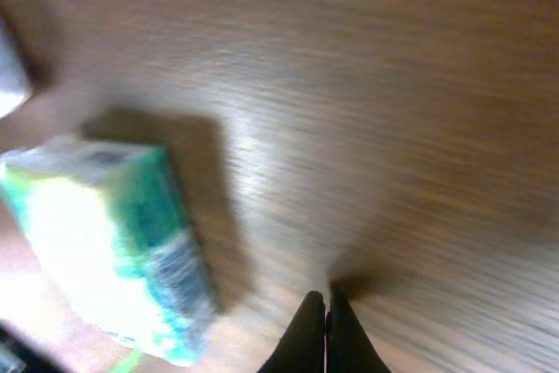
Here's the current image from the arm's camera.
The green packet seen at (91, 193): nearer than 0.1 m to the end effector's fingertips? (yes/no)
Yes

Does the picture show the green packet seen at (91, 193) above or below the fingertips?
Above

